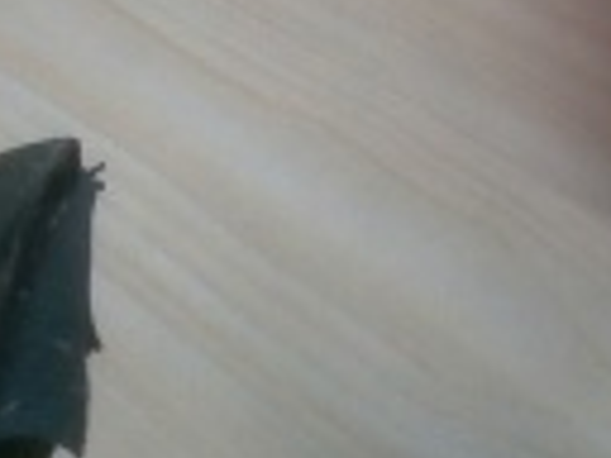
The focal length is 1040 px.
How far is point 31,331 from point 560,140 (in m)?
0.096

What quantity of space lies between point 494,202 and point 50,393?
8.5 cm

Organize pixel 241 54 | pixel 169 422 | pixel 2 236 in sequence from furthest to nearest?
pixel 241 54 → pixel 169 422 → pixel 2 236

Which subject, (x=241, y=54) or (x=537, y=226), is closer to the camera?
(x=537, y=226)

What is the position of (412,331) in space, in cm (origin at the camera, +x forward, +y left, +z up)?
(14.1, -1.4, -1.3)

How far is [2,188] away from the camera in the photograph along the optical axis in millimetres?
87

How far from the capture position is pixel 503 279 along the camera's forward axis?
14.4 centimetres

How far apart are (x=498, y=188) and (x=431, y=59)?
0.085ft

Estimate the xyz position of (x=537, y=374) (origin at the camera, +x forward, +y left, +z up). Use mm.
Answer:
(137, -30, -19)

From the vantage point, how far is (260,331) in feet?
0.470

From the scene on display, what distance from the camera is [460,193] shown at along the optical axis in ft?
0.496

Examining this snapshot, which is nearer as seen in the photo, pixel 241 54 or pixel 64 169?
pixel 64 169

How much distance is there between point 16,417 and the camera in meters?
0.077

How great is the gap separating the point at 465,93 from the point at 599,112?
0.066 feet

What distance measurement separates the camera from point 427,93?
0.528 ft

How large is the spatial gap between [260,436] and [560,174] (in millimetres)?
57

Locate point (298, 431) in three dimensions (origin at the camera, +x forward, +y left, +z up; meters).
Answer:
(0.136, 0.001, -0.026)

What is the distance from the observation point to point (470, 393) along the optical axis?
0.136 meters

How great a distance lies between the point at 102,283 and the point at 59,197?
0.059 m

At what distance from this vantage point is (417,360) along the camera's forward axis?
0.457 ft

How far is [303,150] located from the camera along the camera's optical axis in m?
0.158

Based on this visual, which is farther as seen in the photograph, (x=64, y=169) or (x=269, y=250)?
(x=269, y=250)

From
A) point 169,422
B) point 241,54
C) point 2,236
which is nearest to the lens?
point 2,236
